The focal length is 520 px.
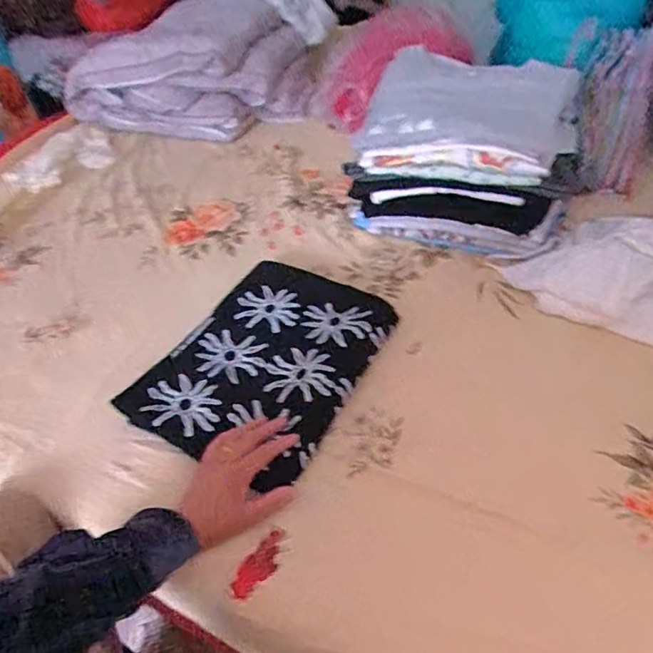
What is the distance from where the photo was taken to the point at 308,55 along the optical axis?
5.112 ft

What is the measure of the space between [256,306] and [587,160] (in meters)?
0.67

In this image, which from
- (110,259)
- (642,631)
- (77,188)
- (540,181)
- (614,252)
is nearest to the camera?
(642,631)

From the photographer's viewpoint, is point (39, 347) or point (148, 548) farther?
point (39, 347)

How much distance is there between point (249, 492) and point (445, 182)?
1.764ft

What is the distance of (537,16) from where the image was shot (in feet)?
4.29

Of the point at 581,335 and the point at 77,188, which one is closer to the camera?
the point at 581,335

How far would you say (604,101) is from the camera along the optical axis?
103.3 centimetres

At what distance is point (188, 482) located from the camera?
56.1 cm

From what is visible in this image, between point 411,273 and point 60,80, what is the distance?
1.64m

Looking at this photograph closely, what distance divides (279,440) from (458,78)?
0.69 metres

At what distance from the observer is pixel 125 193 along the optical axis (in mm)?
1122

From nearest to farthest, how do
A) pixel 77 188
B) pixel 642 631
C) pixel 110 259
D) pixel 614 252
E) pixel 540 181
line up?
pixel 642 631
pixel 614 252
pixel 540 181
pixel 110 259
pixel 77 188

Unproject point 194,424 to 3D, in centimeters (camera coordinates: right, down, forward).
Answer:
(-15.5, 11.5, 61.0)

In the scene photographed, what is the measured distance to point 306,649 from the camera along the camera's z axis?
18.03 inches

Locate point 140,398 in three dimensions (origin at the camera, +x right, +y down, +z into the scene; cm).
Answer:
(-22.6, 8.7, 63.2)

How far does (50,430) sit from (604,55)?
1.17m

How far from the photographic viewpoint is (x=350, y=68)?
4.245 ft

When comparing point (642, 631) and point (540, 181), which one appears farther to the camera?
point (540, 181)

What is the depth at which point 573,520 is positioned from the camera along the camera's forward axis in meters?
0.51

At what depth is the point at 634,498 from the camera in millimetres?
523

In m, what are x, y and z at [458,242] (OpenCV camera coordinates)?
(0.218, -0.139, 0.863)

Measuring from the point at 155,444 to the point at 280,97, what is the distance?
102.8cm
